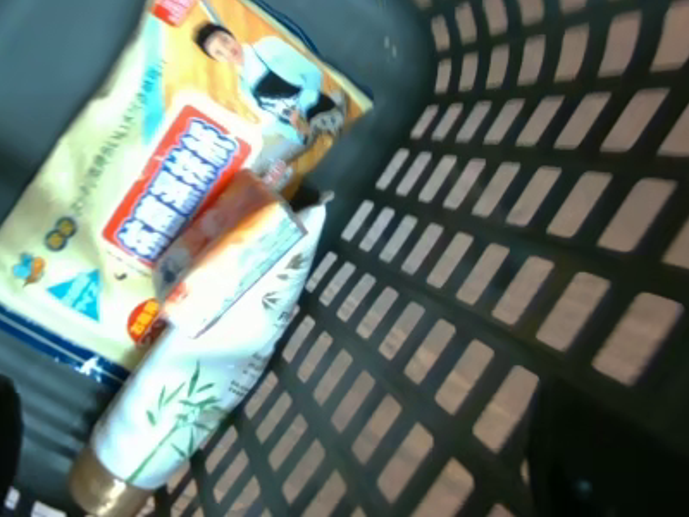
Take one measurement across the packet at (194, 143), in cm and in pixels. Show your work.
Physical size ≈ 22.4 cm
Endpoints: (59, 360), (276, 14)
Size in pixels = √((276 - 59)² + (360 - 14)²) = 408 px
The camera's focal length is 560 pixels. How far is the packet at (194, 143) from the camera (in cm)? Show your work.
Depth = focal length × physical size / size in pixels = 560 × 22.4 / 408 = 30.7 cm
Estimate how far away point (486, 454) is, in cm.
17.0
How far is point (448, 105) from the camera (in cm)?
30.8
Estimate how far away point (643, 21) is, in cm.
20.2
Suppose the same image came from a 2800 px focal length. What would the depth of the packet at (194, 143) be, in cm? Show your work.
Depth = focal length × physical size / size in pixels = 2800 × 22.4 / 408 = 153.7 cm
